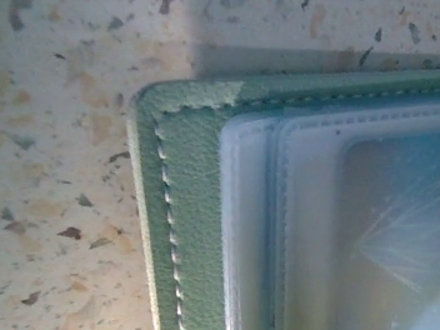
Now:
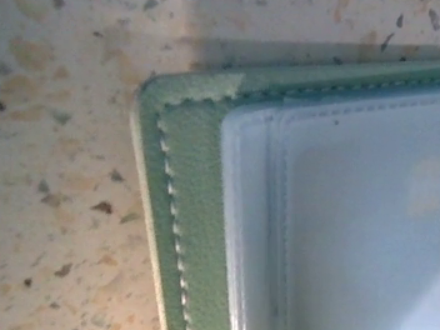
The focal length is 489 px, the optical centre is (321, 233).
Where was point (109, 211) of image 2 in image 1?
[78, 237]
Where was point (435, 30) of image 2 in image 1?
[415, 43]
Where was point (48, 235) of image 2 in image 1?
[13, 263]
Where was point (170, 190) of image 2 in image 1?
moved
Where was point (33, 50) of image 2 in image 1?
out of view
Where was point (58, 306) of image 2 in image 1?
out of view
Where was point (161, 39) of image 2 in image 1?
[128, 60]
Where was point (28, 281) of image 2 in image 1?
out of view
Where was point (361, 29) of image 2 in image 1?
[339, 44]
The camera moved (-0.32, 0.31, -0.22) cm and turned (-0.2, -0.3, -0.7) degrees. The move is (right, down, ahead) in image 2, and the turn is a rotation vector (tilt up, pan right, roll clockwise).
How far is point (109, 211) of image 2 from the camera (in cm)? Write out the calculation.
In image 1: (78, 237)
Lens distortion: small
Corrected for the turn = (78, 237) rotated by (0.2, 0.3, 0.7) degrees = (81, 232)
Shift in x = 81 - 109 = -28 px
Pixels from centre = 81 - 321 = -240 px
Depth = (focal length * move right - pixels from centre * move ahead) / shift = (489 * (-0.32) - (-240) * (-0.22)) / (-28) = (-156.48 - 52.8) / (-28) = -209.28 / (-28) = 7.5 cm
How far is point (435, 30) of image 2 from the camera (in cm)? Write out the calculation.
In image 1: (415, 43)
Lens distortion: small
Corrected for the turn = (415, 43) rotated by (0.2, 0.3, 0.7) degrees = (420, 42)
Shift in x = 420 - 435 = -15 px
Pixels from centre = 420 - 321 = 99 px
Depth = (focal length * move right - pixels from centre * move ahead) / shift = (489 * (-0.32) - 99 * (-0.22)) / (-15) = (-156.48 - (-21.78)) / (-15) = -134.7 / (-15) = 9.0 cm
